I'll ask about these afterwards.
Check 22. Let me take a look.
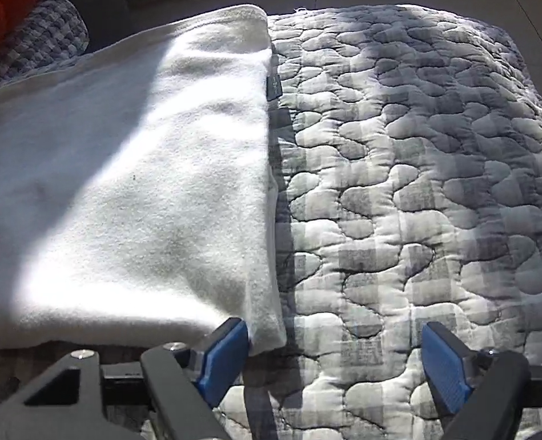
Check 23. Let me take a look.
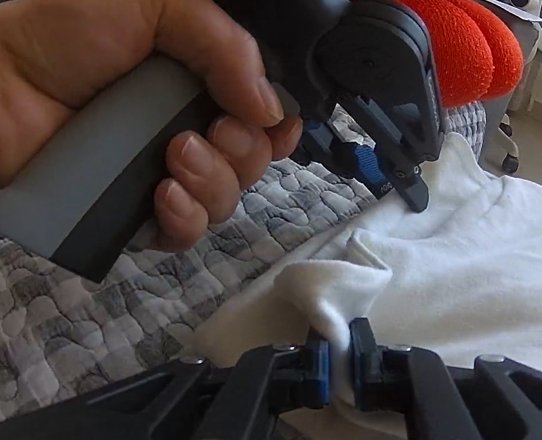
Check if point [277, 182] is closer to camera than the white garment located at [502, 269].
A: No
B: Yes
A
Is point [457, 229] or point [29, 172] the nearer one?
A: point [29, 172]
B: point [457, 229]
A
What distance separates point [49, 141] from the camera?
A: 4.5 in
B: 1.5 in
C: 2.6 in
A
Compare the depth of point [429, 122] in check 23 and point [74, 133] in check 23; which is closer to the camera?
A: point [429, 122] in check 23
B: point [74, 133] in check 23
B
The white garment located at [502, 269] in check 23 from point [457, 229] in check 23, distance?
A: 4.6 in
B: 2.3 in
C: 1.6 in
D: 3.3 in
C
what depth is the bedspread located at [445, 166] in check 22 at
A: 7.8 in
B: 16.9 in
A
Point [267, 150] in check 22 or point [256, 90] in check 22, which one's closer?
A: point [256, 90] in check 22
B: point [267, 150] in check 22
B
